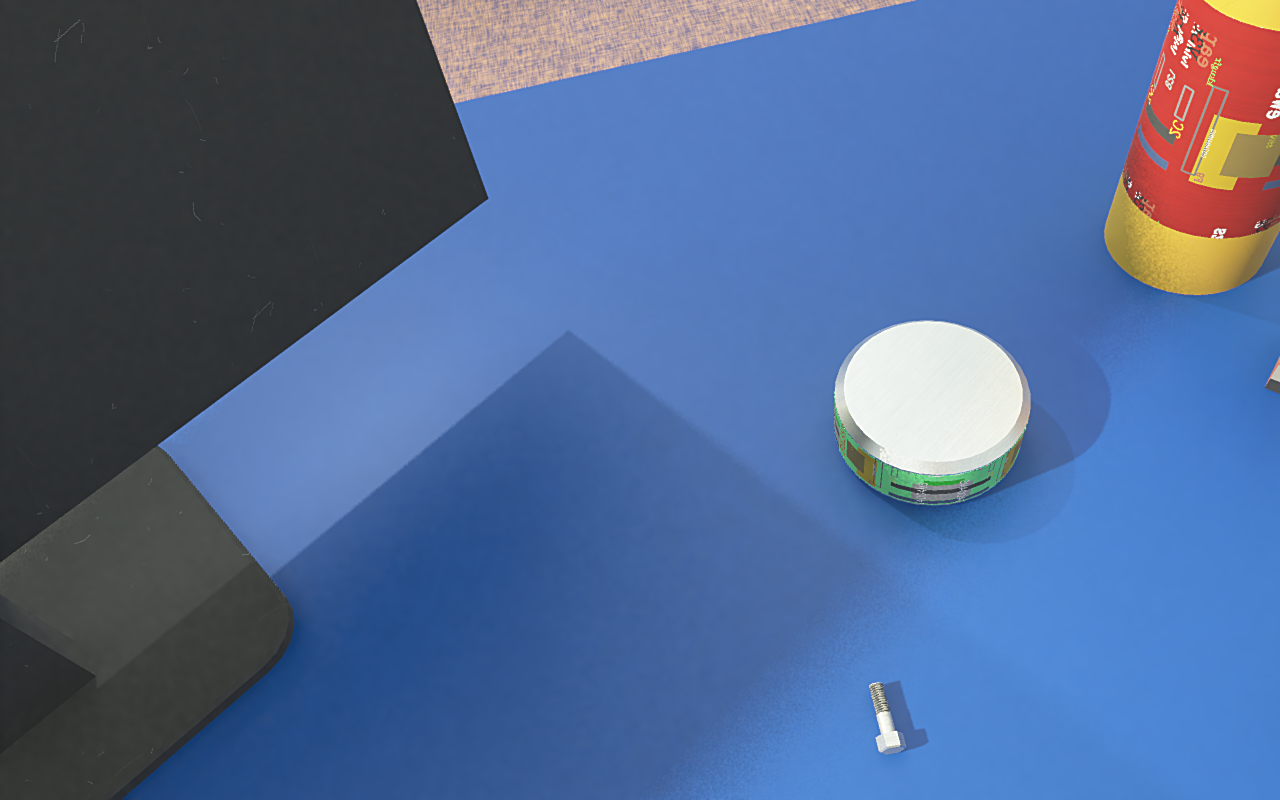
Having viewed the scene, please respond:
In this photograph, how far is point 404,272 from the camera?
1.929ft

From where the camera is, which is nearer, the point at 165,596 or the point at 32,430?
the point at 32,430

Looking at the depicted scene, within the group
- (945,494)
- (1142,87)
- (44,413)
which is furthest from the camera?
(1142,87)

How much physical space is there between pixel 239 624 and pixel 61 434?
11.5 centimetres

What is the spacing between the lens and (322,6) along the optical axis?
385 mm

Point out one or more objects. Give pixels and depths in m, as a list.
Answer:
- can (930,412): 0.440 m

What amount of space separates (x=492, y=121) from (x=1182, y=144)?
1.333 feet

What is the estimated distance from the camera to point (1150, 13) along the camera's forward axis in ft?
2.047

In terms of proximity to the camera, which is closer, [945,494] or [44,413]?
[44,413]

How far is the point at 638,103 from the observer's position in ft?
2.120

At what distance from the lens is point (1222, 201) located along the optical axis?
0.448m

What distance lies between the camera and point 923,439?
43.2 centimetres

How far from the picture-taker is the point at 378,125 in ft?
1.420

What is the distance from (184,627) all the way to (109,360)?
134mm

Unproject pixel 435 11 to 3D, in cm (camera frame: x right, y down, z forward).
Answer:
(-43.8, -83.2, 214.1)

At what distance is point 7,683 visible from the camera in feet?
1.377

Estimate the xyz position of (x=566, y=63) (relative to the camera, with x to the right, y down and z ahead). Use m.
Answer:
(-0.145, -0.662, 1.968)
